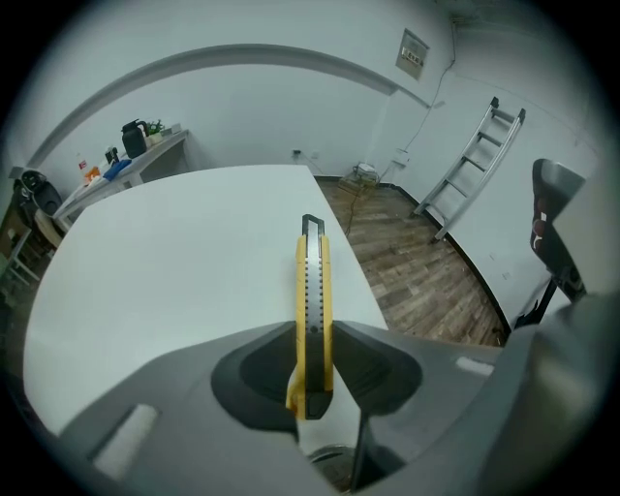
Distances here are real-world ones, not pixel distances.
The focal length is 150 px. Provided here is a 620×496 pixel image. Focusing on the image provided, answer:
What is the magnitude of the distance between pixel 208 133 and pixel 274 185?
1.530 metres

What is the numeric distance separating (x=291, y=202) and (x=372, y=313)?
204 millimetres

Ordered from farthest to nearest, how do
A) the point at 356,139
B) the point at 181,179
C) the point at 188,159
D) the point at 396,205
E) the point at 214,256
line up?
1. the point at 396,205
2. the point at 356,139
3. the point at 188,159
4. the point at 181,179
5. the point at 214,256

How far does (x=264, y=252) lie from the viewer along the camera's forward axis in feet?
0.572

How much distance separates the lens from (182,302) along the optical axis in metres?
0.120

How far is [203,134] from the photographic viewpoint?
1.000 m

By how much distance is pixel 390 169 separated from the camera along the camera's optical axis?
2000 millimetres

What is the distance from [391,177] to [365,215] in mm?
1251

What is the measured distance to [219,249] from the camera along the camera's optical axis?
0.166 m

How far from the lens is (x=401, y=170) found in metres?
2.003

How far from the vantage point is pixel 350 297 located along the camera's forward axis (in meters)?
0.159

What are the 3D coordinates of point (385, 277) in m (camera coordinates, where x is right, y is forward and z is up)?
(0.588, 1.082, -0.242)

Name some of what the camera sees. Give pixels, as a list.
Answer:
- white rectangular table (165,271)
- slim utility knife (312,290)

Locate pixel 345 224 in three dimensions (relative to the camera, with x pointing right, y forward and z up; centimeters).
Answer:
(33.0, 138.7, 22.4)

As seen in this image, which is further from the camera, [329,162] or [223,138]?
[329,162]

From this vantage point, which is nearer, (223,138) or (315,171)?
(223,138)

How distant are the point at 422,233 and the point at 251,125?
2.264 meters

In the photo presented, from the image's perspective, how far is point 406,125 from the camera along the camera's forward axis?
1.454 metres
